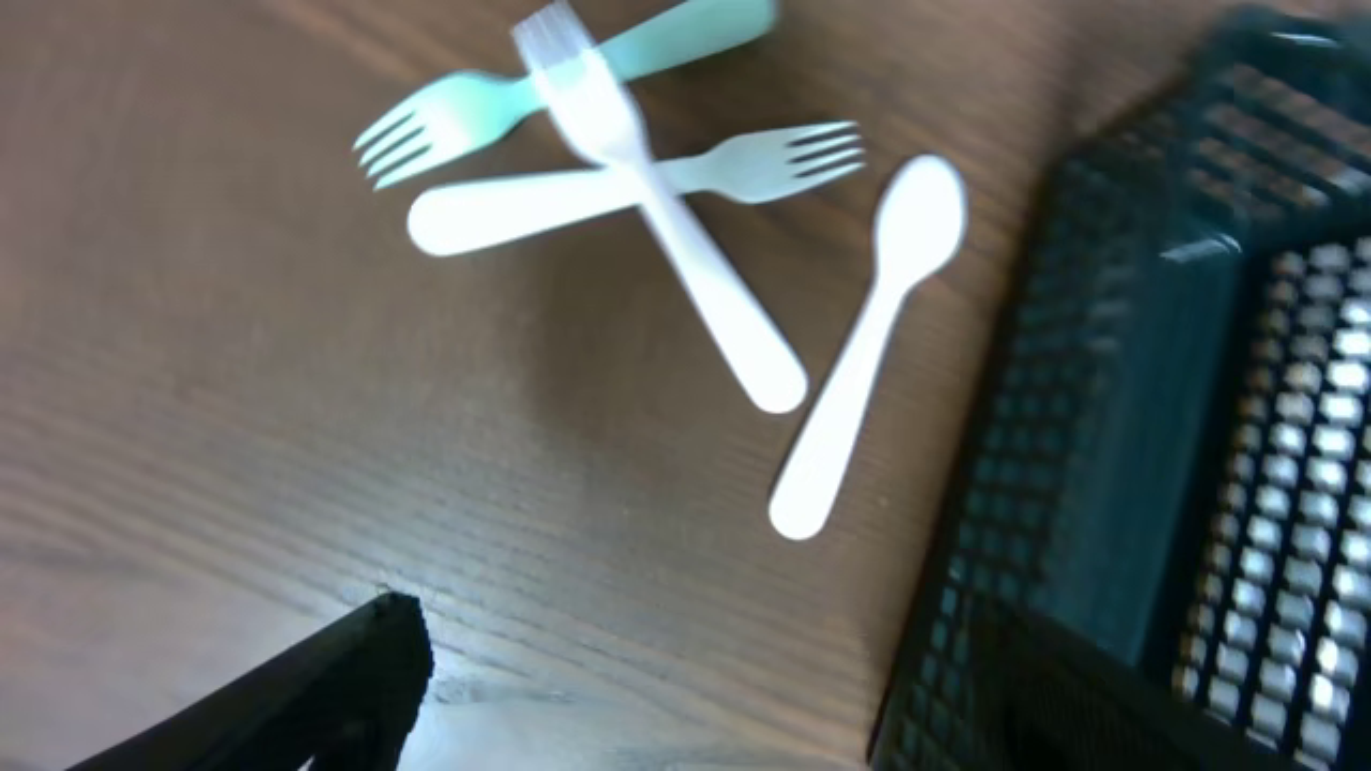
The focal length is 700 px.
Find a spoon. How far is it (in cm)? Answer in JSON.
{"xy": [922, 215], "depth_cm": 27.2}
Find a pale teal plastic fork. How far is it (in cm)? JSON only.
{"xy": [463, 110], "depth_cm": 23.4}
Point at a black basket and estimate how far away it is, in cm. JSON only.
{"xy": [1159, 504], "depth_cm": 28.8}
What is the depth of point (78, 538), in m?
0.213
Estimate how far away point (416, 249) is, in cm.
23.7
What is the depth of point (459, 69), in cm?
24.2
